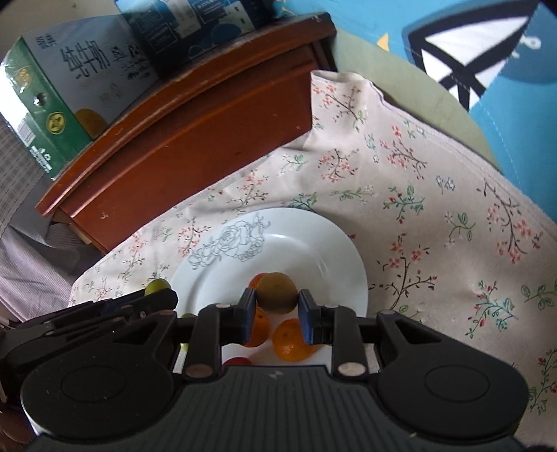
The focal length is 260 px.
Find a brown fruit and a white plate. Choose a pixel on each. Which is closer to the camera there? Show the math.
Brown fruit: pixel (277, 292), depth ~ 13.8 cm
White plate: pixel (295, 242), depth ~ 24.4 cm
Comparison: 13.8 < 24.4
Closer: brown fruit
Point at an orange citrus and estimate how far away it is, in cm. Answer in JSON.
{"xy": [289, 344], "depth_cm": 16.5}
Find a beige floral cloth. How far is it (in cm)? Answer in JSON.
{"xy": [457, 251], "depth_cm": 16.9}
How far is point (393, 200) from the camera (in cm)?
22.4
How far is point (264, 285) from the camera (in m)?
0.142
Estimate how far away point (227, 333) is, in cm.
9.5
